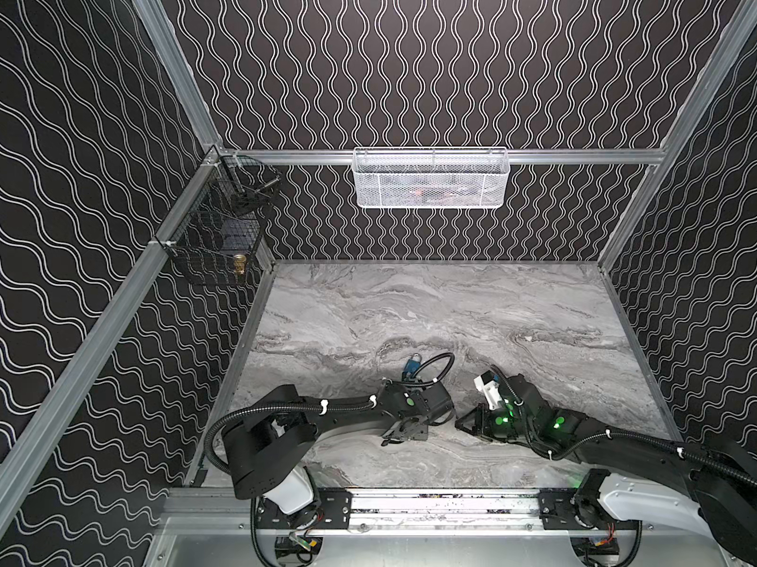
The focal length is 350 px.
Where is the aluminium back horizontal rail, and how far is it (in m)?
(651, 155), 0.936 m
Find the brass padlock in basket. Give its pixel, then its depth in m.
(240, 259), 0.828 m
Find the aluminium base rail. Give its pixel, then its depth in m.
(342, 511), 0.752 m
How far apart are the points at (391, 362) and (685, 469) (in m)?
0.680
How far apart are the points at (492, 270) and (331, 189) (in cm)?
58.3
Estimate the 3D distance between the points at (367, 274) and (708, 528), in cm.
99.9
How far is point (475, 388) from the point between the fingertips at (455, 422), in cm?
9.2
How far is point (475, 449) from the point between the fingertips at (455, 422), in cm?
9.7
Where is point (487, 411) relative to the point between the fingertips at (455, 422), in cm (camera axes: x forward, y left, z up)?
-7.5, -5.7, 4.9
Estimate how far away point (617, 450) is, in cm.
53.4
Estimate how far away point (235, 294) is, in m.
1.062
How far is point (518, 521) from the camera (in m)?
0.749
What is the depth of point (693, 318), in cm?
85.5
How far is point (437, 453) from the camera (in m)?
0.837
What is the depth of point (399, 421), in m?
0.589
